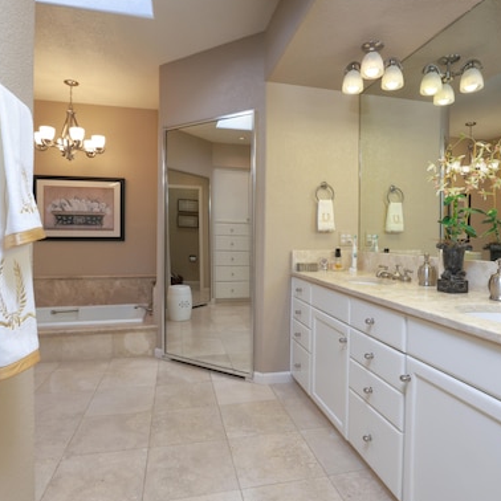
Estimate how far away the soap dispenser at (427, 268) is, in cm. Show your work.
Endpoints: (426, 254), (428, 286)
True size ≈ 18.4 cm
Apparent size = √((428 - 426)² + (286 - 254)²) = 32 px
Focal length ≈ 330 px
Distance from the camera = focal length × true size / apparent size = 330 × 18.4 / 32 = 189.7 cm
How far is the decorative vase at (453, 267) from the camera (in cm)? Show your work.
Endpoints: (453, 241), (452, 293)
True size ≈ 26.3 cm
Apparent size = √((453 - 452)² + (293 - 241)²) = 52 px
Distance from the camera = focal length × true size / apparent size = 330 × 26.3 / 52 = 166.9 cm
